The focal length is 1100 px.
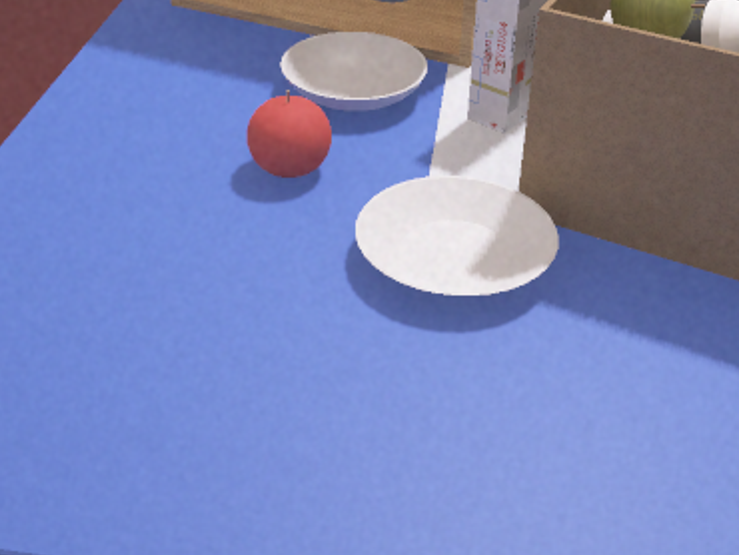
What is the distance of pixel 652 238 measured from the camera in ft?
2.626

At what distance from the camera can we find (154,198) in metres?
0.855

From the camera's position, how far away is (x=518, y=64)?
2.976 feet

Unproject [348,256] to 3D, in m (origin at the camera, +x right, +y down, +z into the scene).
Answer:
(-0.015, -0.015, 0.802)

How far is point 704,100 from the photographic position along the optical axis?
2.366 ft

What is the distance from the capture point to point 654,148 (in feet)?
2.489

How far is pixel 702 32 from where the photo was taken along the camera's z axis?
2.677ft

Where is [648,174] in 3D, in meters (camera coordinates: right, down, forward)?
(0.198, -0.073, 0.772)

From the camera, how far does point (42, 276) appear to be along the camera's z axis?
30.61 inches

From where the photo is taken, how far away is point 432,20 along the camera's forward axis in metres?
1.089

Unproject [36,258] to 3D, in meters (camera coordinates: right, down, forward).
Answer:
(-0.237, -0.014, 0.793)

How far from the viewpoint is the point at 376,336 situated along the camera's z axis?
28.89 inches

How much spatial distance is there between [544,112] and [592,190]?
0.226 ft
